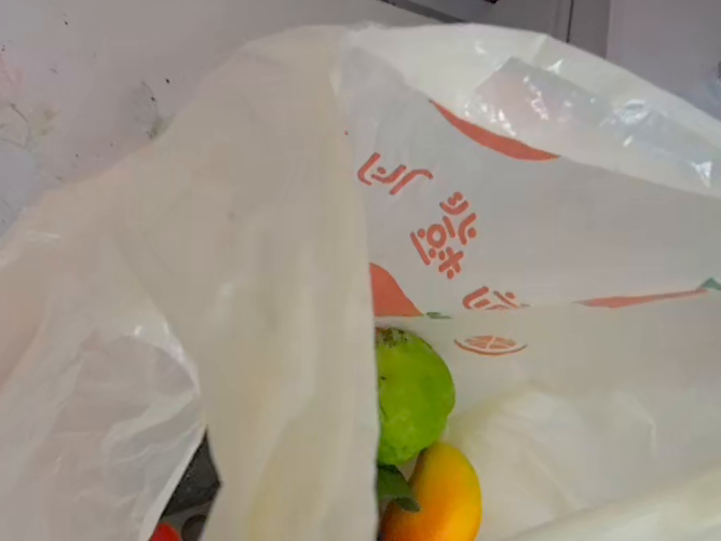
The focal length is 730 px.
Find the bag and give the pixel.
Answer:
(293,359)

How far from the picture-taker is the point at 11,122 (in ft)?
1.342

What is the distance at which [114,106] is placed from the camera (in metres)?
0.438

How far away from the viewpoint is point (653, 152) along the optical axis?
20.9cm

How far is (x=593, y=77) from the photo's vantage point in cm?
19.9

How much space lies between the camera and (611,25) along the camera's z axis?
1.298 ft

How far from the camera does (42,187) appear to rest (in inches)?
16.11
